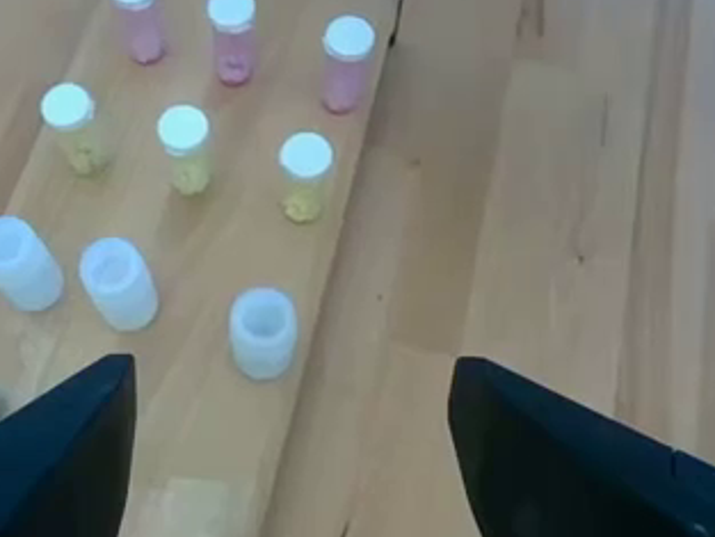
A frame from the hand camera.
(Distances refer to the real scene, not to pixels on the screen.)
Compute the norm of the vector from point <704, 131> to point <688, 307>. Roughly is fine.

About 13 cm

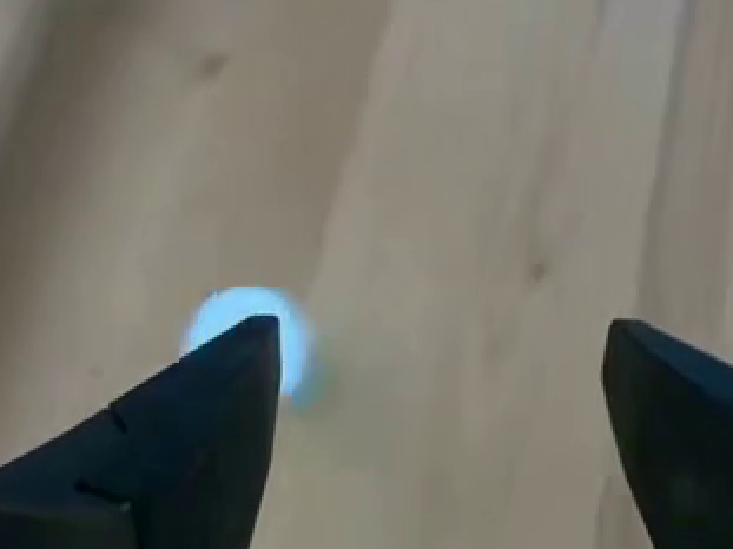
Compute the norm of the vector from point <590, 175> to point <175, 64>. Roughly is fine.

About 14 cm

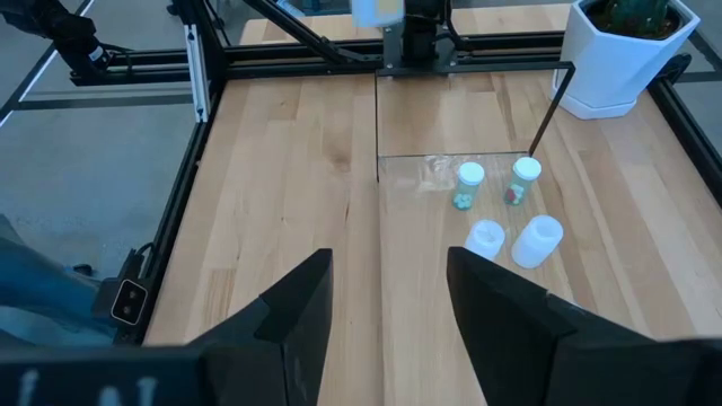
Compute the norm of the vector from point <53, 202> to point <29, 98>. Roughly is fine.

About 89 cm

